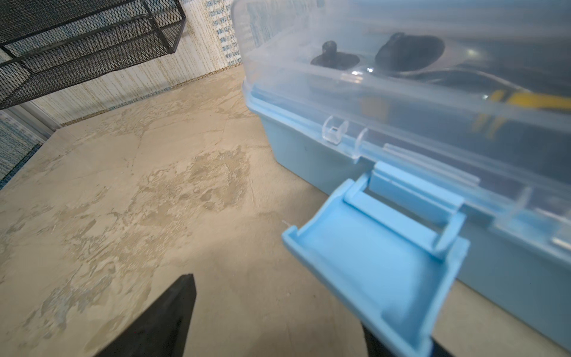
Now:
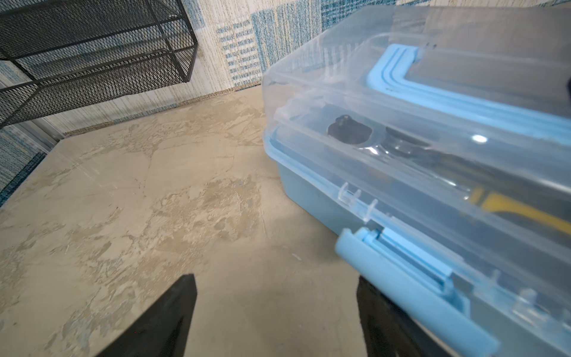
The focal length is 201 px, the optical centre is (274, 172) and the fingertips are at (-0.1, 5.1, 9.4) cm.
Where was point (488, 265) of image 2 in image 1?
[515, 184]
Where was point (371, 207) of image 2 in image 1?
[359, 139]
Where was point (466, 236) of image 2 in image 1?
[482, 153]
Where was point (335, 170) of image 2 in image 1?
[319, 107]
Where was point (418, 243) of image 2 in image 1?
[419, 173]
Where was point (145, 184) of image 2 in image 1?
[133, 163]
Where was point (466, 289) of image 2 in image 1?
[482, 222]
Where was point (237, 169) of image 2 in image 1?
[227, 141]
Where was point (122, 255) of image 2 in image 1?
[105, 232]
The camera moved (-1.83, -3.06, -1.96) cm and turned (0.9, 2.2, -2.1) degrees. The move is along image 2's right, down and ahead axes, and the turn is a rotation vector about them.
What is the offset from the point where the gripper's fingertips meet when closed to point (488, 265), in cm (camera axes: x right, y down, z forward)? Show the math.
Match in image 1: (515, 184)
Lens distortion: small
Corrected for the turn = (515, 184) rotated by (-0.9, -2.2, 2.1) degrees = (497, 195)
Disparity in y = 195 - 265 = -70 px
Pixels from centre = 195 - 172 = 23 px
Depth = (focal length * move down - pixels from centre * move ahead) / disparity = (201 * (-3.06) - 23 * (-1.96)) / (-70) = (-615.06 - (-45.08)) / (-70) = -569.98 / (-70) = 8.1 cm
Right of the camera ~ 8.7 cm
Down from the camera ~ 3.6 cm
From the fingertips = (right, down, depth) - fingertips = (8.7, 3.6, 8.1) - (-0.1, 5.1, 9.4) = (8.8, -1.5, -1.3) cm
Is that point where the fingertips would close? no
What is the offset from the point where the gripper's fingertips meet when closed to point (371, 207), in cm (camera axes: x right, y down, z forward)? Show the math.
Match in image 1: (359, 139)
Lens distortion: small
Corrected for the turn = (359, 139) rotated by (-0.9, -2.2, 2.1) degrees = (351, 146)
Disparity in y = 146 - 207 = -61 px
Pixels from centre = 146 - 172 = -26 px
Depth = (focal length * move down - pixels from centre * move ahead) / disparity = (201 * (-3.06) - (-26) * (-1.96)) / (-61) = (-615.06 - 50.96) / (-61) = -666.02 / (-61) = 10.9 cm
Right of the camera = (x - centre x) * depth / focal length = (371 - 274) * 10.9 / 201 = 5.3 cm
Down from the camera = (y - centre y) * depth / focal length = (207 - 172) * 10.9 / 201 = 1.9 cm
From the fingertips = (right, down, depth) - fingertips = (5.3, 1.9, 10.9) - (-0.1, 5.1, 9.4) = (5.4, -3.2, 1.5) cm
Is that point where the fingertips would close? no
